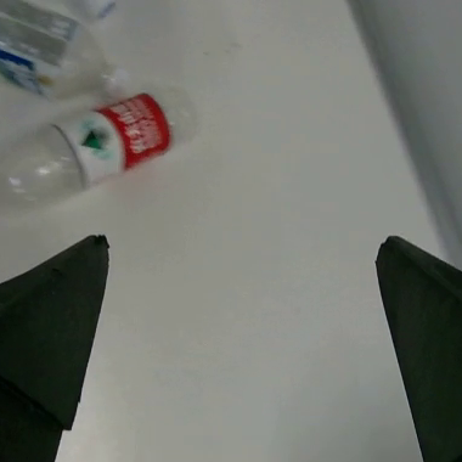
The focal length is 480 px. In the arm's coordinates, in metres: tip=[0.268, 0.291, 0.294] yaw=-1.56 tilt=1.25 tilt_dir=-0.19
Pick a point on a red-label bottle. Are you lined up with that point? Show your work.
Red-label bottle: at (90, 150)
Spot straight below the gripper: (55, 310)
Offset right in the picture ≈ 0.001 m
Offset up in the picture ≈ 0.125 m
Picture right, in the arm's axes = (cos(yaw), sin(yaw)) = (cos(-1.56), sin(-1.56)) = (0.011, -1.000)
Picture up, in the arm's axes = (-sin(yaw), cos(yaw)) = (1.000, 0.011)
Move = offset right × picture right + offset up × picture up = 0.001 × (0.011, -1.000) + 0.125 × (1.000, 0.011) = (0.125, 0.000) m
New position = tip + move = (0.268, 0.291) + (0.125, 0.000) = (0.393, 0.291) m
Length of the move = √(0.125² + 0.000²) = 0.125 m
Lined up (within 0.02 m)? 0.125 ≥ 0.02, so no
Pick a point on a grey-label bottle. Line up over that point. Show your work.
Grey-label bottle: at (4, 37)
Spot straight below the gripper: (55, 310)
Offset right in the picture ≈ -0.077 m
Offset up in the picture ≈ 0.207 m
Picture right, in the arm's axes = (cos(yaw), sin(yaw)) = (cos(-1.56), sin(-1.56)) = (0.011, -1.000)
Picture up, in the arm's axes = (-sin(yaw), cos(yaw)) = (1.000, 0.011)
Move = offset right × picture right + offset up × picture up = -0.077 × (0.011, -1.000) + 0.207 × (1.000, 0.011) = (0.206, 0.079) m
New position = tip + move = (0.268, 0.291) + (0.206, 0.079) = (0.474, 0.370) m
Length of the move = √(0.206² + 0.079²) = 0.221 m
Lined up before the move (within 0.02 m)? 0.221 ≥ 0.02, so no
